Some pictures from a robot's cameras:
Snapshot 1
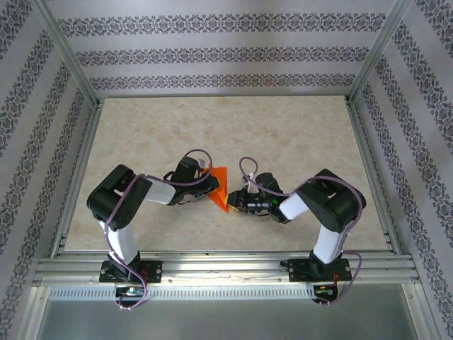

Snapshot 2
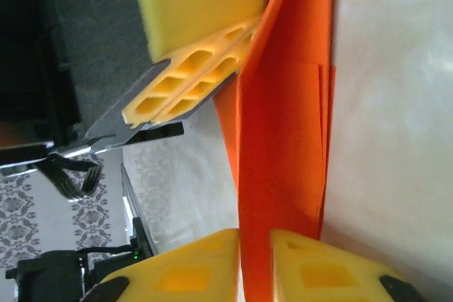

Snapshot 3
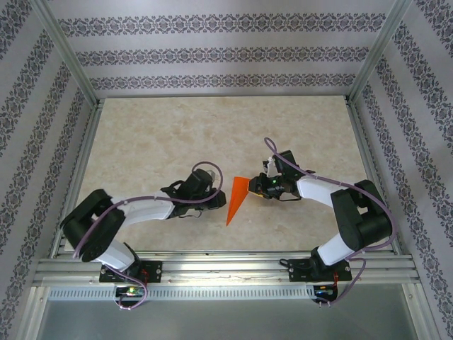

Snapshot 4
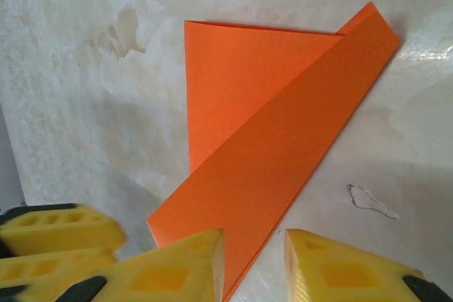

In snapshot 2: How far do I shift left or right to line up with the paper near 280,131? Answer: 8 mm right.
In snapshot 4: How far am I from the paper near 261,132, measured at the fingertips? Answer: Around 36 mm, I'd say.
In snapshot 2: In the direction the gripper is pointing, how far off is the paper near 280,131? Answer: 16 mm from the fingertips.
